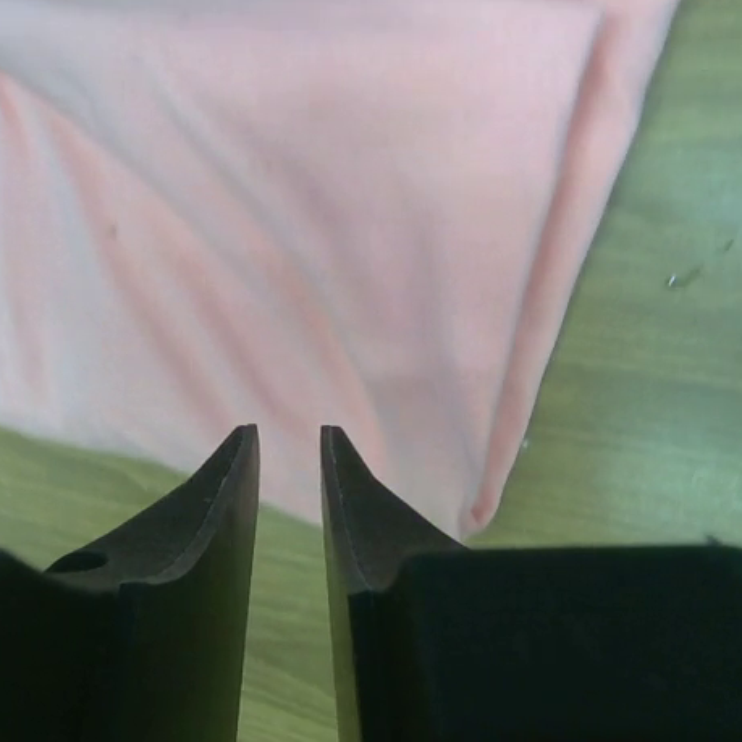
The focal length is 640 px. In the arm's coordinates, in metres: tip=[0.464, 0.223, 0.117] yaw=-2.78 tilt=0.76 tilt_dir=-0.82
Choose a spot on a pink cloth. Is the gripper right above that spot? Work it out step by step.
Pink cloth: pixel (278, 201)
Where the gripper would land: (376, 372)
Gap right in the image: about -0.031 m
Gap up in the image: about 0.060 m
Image right, in the arm's axes = (cos(yaw), sin(yaw)) = (cos(-2.78), sin(-2.78)) = (-0.935, -0.354)
Image up, in the arm's axes = (-sin(yaw), cos(yaw)) = (0.354, -0.935)
Move = gap right * image right + gap up * image up = -0.031 * (-0.935, -0.354) + 0.060 * (0.354, -0.935) = (0.050, -0.045) m
Goal = tip + move = (0.464, 0.223) + (0.050, -0.045) = (0.514, 0.178) m
Length of the move = sqrt(0.050^2 + (-0.045)^2) = 0.067 m
Lined up (within 0.02 m)? 0.067 >= 0.02, so no
